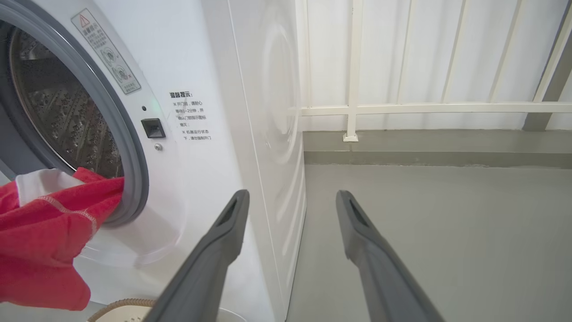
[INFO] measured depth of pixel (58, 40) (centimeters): 21.0
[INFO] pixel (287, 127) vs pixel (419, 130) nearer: pixel (287, 127)
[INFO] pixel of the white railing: (353, 108)
